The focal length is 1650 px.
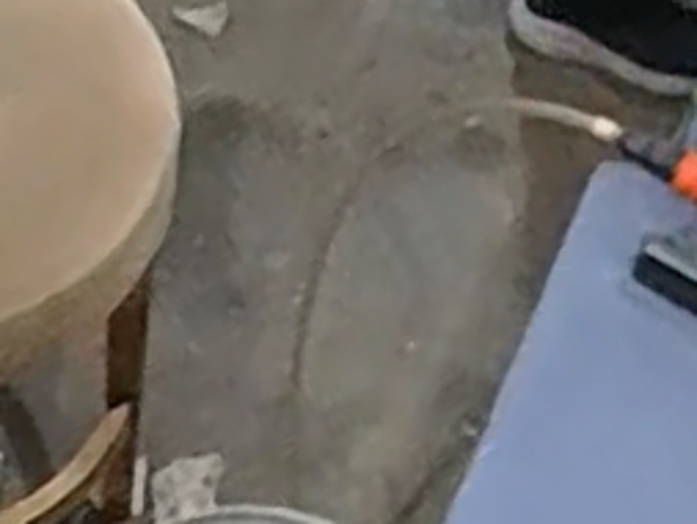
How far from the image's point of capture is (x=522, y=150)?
6.801ft

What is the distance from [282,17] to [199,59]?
5.49 inches

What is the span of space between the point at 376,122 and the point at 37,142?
912 millimetres

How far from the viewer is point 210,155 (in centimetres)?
197.9

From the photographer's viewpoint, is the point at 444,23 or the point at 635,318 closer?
the point at 635,318

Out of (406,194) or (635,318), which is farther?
(406,194)

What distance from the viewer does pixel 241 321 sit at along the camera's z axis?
1877mm

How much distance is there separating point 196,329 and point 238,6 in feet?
1.50

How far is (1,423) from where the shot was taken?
1.67 metres

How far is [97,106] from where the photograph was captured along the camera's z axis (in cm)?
120.8

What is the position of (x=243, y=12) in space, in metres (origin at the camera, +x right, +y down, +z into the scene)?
(-0.133, -0.319, 2.104)

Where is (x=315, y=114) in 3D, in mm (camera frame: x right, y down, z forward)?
(-42, -183, 2059)

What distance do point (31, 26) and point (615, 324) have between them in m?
0.54

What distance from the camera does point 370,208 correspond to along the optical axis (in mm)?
2011

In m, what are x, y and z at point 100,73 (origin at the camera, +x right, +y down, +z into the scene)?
(-0.185, -0.142, 1.223)

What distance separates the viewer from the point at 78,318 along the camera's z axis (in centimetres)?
117.2

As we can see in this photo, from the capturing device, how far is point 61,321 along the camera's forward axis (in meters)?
1.17

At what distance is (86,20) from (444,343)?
779 mm

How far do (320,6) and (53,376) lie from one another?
0.71 meters

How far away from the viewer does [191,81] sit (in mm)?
2029
